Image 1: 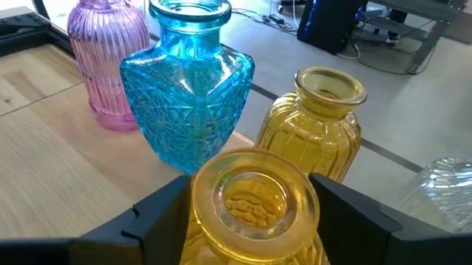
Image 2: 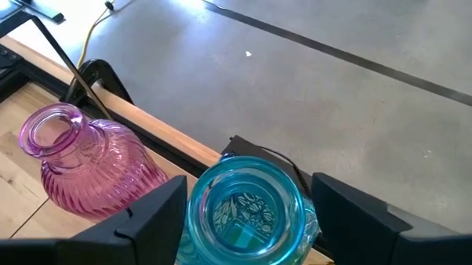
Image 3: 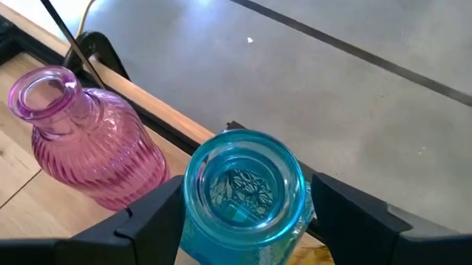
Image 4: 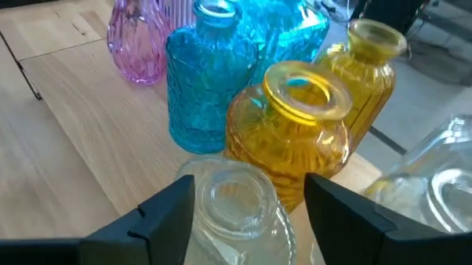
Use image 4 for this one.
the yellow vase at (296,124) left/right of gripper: Right
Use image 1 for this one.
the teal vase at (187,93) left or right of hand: Left
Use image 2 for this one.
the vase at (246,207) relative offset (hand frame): Left 0.1 centimeters, then down 1.2 centimeters, then forward 0.1 centimeters
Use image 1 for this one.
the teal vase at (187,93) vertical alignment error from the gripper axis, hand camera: Up 3.0 centimeters
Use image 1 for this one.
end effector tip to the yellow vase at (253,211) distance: 1.8 centimeters
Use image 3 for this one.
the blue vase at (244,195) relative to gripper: Left 0.3 centimeters, then down 0.5 centimeters, then back 0.0 centimeters
